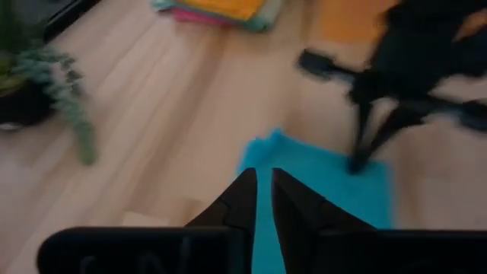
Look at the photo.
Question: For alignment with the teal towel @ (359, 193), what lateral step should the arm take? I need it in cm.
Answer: right by 10.1

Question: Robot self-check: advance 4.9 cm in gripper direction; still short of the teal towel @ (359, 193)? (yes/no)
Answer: yes

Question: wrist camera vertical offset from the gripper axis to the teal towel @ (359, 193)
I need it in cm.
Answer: down by 7.7

